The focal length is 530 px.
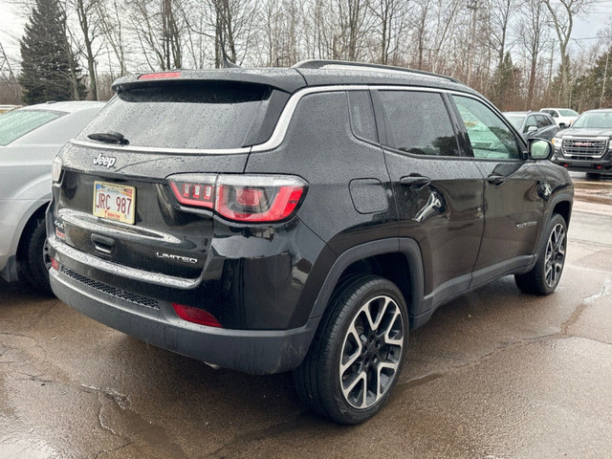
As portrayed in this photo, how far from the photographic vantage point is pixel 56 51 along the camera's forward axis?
30.4 m

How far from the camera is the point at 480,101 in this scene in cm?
391

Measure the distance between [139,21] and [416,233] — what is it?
2552 cm

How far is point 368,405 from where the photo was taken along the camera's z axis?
9.11ft

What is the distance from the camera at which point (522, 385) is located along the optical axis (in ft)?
10.6

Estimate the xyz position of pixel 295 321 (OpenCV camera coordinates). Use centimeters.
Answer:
(-5, 41, 237)

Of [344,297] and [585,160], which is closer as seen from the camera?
[344,297]

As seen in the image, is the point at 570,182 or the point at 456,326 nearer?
the point at 456,326

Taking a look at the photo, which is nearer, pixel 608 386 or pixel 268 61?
pixel 608 386

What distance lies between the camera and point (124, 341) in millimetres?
3643

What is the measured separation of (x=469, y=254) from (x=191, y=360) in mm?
1947

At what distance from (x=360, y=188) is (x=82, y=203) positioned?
1453mm

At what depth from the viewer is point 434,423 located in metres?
2.80

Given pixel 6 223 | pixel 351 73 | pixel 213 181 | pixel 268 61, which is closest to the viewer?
pixel 213 181

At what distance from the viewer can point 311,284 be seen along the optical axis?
2375mm

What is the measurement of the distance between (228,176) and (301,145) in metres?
0.39

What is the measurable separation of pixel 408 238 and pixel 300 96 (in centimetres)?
98

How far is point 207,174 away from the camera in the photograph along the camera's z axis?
2260mm

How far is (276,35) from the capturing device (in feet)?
97.8

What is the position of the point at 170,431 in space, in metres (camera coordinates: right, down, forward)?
(-0.68, 1.02, 2.66)

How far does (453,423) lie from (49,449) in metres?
2.02

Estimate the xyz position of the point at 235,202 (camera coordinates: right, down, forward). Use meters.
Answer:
(-0.30, -0.11, 2.22)

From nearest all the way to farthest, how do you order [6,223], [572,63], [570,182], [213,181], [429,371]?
[213,181]
[429,371]
[6,223]
[570,182]
[572,63]
